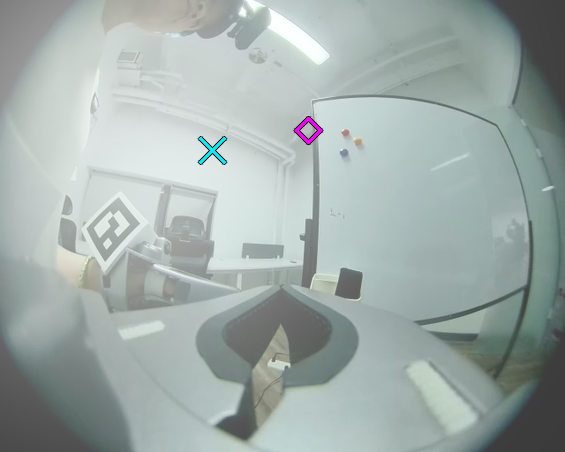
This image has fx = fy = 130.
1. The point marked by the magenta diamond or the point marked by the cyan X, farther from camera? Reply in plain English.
I'd go with the point marked by the magenta diamond.
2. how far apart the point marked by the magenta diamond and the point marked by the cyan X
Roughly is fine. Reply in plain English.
Roughly 1.9 m in a straight line.
